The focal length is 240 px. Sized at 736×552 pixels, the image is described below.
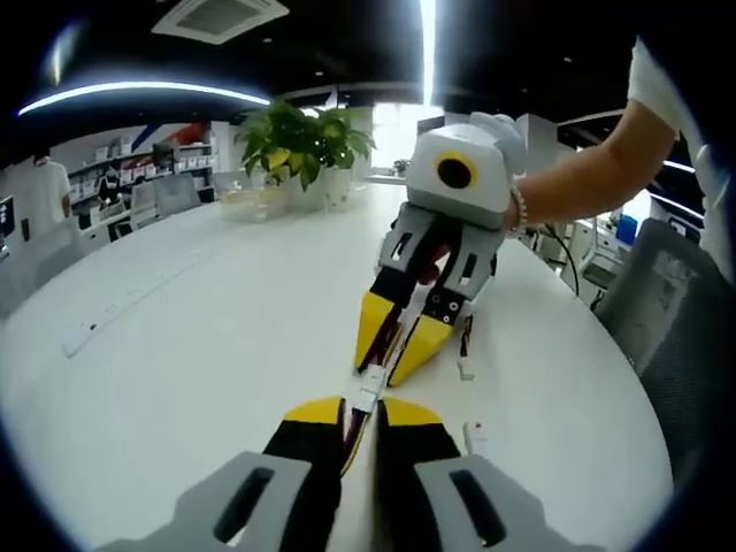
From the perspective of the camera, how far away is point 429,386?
140mm

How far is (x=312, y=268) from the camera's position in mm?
292

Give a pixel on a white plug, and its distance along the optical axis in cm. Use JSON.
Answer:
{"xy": [464, 361], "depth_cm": 15.6}

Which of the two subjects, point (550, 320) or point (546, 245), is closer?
point (550, 320)

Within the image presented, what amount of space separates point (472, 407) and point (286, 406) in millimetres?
109

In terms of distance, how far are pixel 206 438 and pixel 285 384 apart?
0.205 ft

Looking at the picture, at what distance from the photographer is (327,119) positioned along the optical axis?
49.4cm

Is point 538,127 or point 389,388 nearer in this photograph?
point 389,388

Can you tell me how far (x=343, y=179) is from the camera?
1.911 ft

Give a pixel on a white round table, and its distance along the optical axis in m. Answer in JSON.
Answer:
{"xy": [207, 332], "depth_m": 0.171}

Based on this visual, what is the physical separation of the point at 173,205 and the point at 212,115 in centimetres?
433.6

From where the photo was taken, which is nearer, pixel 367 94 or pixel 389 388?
pixel 389 388

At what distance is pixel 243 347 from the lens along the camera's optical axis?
0.161 metres

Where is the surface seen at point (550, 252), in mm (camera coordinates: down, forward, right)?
(-489, 2770, 2702)

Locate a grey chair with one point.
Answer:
(680, 311)

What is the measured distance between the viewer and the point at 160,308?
0.628 ft

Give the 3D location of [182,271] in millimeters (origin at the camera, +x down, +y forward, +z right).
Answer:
(-20, 272, -258)

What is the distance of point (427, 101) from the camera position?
4005mm

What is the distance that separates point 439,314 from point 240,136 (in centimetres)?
67.0

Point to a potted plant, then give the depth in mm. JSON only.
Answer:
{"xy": [301, 144], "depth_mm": 488}

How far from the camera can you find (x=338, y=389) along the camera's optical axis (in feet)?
0.450
